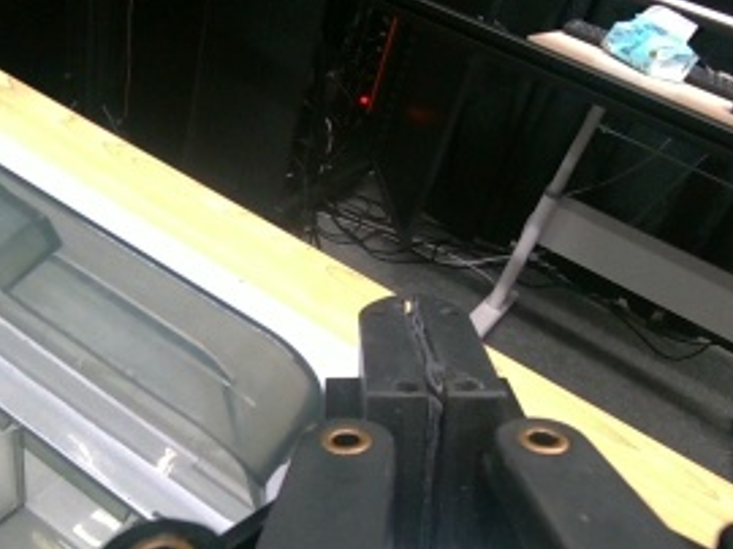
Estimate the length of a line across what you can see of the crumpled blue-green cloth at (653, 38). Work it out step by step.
True size ≈ 14.6 cm
Endpoints: (620, 22), (695, 60)
Size in pixels = √((695 - 620)² + (60 - 22)²) = 84 px
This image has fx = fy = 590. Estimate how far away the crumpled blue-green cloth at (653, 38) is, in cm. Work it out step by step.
Depth = focal length × true size / size in pixels = 590 × 14.6 / 84 = 102.5 cm
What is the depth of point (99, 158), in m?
0.441
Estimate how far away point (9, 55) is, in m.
1.129
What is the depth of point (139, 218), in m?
0.394
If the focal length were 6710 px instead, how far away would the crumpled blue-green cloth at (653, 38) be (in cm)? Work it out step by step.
Depth = focal length × true size / size in pixels = 6710 × 14.6 / 84 = 1166.3 cm
